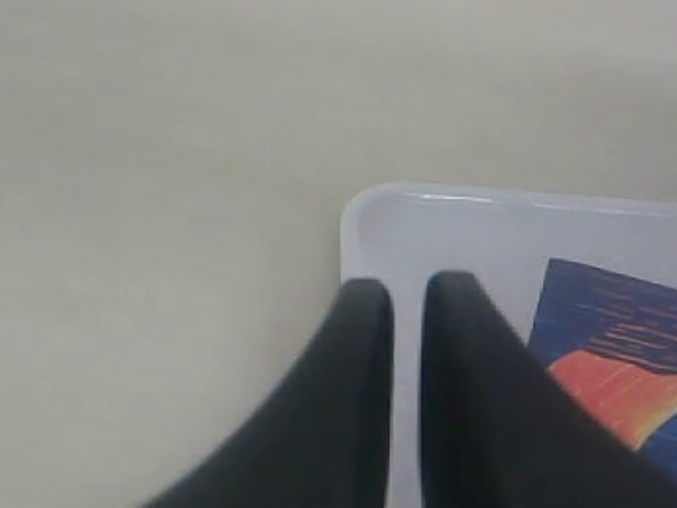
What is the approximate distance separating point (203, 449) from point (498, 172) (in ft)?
0.651

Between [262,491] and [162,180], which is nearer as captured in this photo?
[262,491]

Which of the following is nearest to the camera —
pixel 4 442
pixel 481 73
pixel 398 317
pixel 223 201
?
pixel 4 442

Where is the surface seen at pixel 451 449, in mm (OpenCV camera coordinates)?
(11, 18, 93)

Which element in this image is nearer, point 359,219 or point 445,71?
point 359,219

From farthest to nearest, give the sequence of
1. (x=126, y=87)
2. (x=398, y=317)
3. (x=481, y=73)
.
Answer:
(x=481, y=73), (x=126, y=87), (x=398, y=317)

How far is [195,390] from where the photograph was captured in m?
0.338

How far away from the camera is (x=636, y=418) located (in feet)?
1.047

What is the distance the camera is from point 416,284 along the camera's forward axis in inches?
15.17

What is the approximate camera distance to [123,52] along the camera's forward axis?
48.7cm

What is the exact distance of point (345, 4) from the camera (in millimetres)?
551

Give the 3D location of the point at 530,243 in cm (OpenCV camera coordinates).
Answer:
(8.2, -0.4, 41.1)

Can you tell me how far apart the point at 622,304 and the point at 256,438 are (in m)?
0.302

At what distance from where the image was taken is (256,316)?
1.200 feet

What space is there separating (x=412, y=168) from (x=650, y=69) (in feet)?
0.611

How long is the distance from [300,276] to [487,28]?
0.242 metres

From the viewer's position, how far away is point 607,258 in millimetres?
410

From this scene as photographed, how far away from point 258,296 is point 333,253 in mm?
38

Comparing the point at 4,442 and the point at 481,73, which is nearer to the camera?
the point at 4,442

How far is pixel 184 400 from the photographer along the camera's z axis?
0.335 meters

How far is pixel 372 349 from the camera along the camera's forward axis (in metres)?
0.097

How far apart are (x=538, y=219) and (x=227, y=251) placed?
13.6 centimetres

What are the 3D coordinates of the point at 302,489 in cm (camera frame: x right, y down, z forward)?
(-0.2, 1.7, 7.2)
